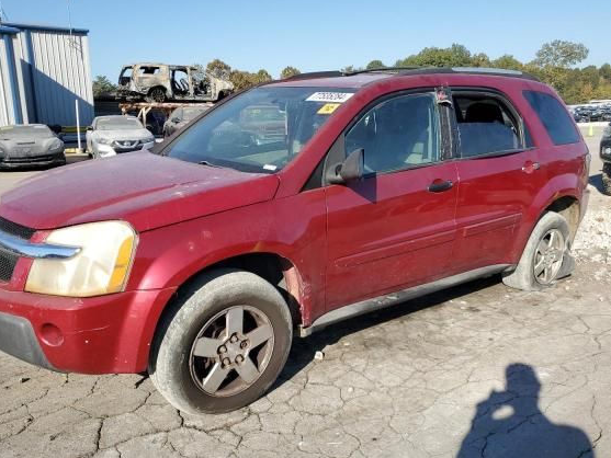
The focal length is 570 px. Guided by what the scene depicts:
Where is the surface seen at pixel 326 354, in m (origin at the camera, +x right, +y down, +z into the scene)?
(0.14, 0.83, 3.76)

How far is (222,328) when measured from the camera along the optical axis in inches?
117

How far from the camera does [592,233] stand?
7.17 metres

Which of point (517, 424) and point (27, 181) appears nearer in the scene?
point (517, 424)

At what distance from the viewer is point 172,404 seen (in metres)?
2.95

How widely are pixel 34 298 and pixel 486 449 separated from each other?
7.41 feet

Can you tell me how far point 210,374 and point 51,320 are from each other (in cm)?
82

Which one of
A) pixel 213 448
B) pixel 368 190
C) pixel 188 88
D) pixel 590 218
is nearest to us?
pixel 213 448

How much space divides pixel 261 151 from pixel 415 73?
1229 millimetres

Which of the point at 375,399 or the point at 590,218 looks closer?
the point at 375,399

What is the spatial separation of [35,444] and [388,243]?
2.23 m

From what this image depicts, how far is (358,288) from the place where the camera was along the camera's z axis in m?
3.53

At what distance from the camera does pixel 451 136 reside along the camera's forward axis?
13.1 ft

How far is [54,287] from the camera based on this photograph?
2.60 m

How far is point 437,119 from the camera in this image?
397 centimetres

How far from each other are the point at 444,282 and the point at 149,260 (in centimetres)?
224

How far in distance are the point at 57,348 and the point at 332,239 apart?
5.09 feet

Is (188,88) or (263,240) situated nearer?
(263,240)

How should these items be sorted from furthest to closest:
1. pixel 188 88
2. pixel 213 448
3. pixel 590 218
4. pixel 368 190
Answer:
pixel 188 88
pixel 590 218
pixel 368 190
pixel 213 448

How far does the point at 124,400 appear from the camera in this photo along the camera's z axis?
313 cm

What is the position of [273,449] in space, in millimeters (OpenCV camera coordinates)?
(-153, 1063, 2733)

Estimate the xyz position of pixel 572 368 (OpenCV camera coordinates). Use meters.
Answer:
(1.67, 0.88, 3.61)

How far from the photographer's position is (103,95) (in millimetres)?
28950
